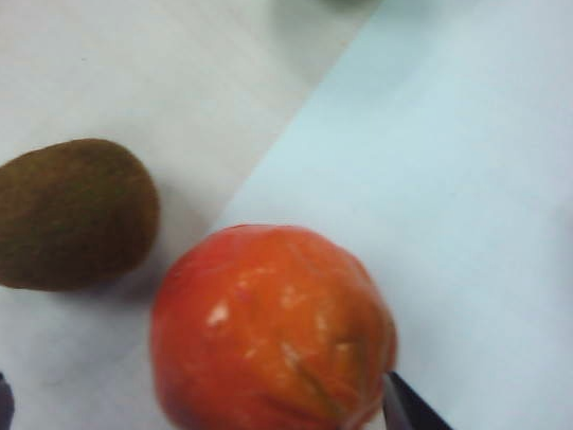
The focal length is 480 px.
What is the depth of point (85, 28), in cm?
24.7
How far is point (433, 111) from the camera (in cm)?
21.5
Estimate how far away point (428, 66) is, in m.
0.22
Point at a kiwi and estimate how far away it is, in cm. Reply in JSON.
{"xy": [63, 218], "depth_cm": 16.5}
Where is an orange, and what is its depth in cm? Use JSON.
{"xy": [272, 340], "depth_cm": 12.1}
